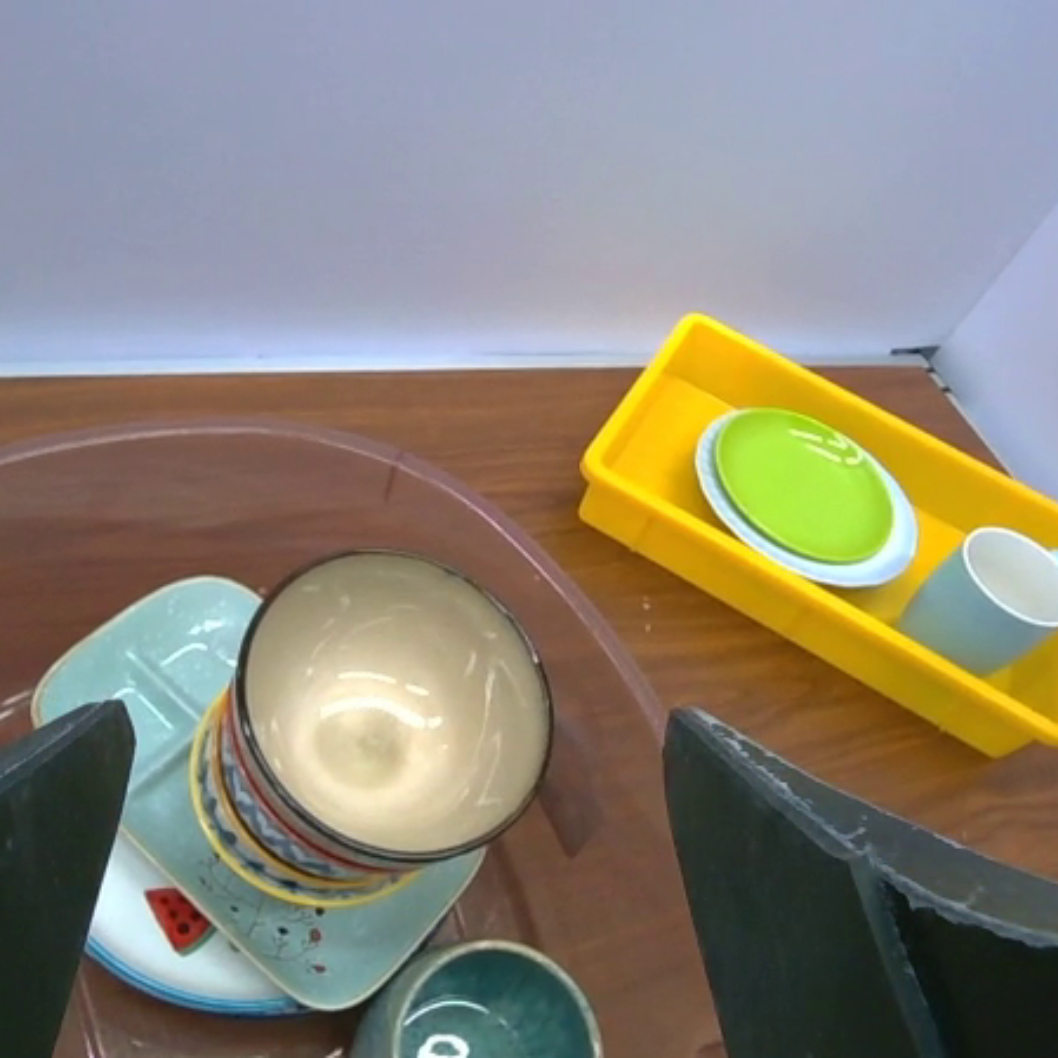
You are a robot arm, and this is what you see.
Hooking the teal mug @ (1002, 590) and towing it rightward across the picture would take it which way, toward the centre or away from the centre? away from the centre
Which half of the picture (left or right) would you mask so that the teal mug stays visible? left
